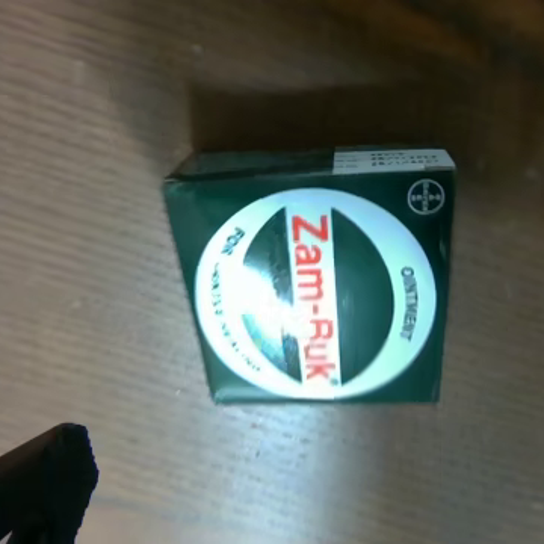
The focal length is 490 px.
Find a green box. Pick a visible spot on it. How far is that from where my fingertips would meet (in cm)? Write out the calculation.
Where the fingertips would meet: pixel (308, 447), depth ≈ 9.5 cm
Green box: pixel (312, 231), depth ≈ 10.6 cm
Ahead = object depth − fingertip depth = 10.6 − 9.5 = 1.1 cm
Right of the fingertips ≈ 0.1 cm
Down from the fingertips ≈ -4.3 cm
Straight-line distance = √(ahead² + right² + down²) = √(1.1² + 0.1² + (-4.3)²) = 4.4 cm
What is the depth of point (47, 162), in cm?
13.0
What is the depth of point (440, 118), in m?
0.117
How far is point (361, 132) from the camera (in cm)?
12.0
